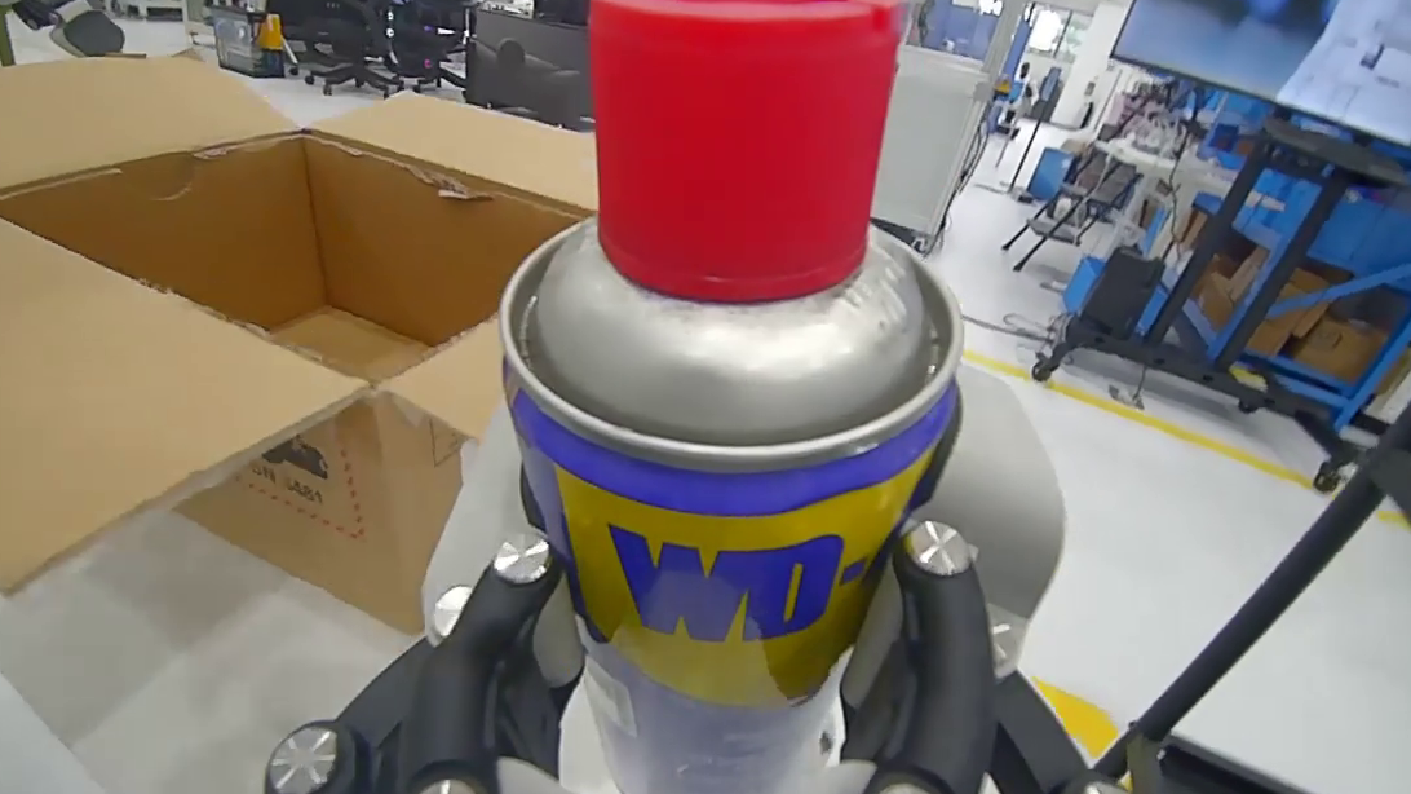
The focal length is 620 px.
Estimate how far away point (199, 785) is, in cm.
25.1
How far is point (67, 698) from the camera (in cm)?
26.5
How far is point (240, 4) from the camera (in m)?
3.947
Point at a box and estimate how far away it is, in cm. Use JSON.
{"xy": [262, 283], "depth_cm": 49.2}
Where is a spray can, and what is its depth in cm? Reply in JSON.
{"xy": [733, 369], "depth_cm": 7.1}
